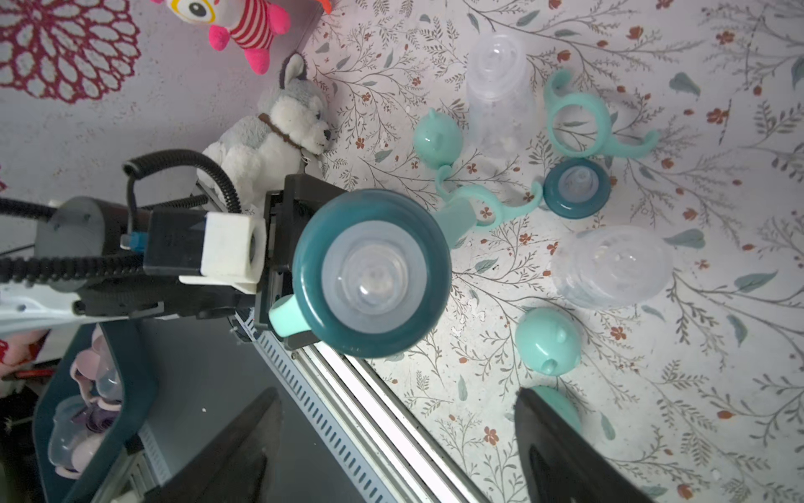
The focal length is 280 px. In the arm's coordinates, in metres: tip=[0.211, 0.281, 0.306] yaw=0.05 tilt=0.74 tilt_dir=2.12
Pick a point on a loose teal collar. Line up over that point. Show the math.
Loose teal collar: pixel (576, 187)
Spot straight below the gripper: (492, 328)
Gap right in the image ≈ 0.100 m
Gap up in the image ≈ 0.149 m
Image right, in the arm's axes = (cos(yaw), sin(yaw)) = (cos(0.05), sin(0.05)) = (0.999, 0.050)
Image up, in the arm's axes = (-sin(yaw), cos(yaw)) = (-0.050, 0.999)
Move = gap right × image right + gap up × image up = 0.100 × (0.999, 0.050) + 0.149 × (-0.050, 0.999) = (0.092, 0.154) m
Goal = tip + move = (0.211, 0.281) + (0.092, 0.154) = (0.303, 0.435) m
Distance to move = √(0.092² + 0.154²) = 0.179 m
Lined up to begin with (within 0.02 m)? 0.179 ≥ 0.02, so no
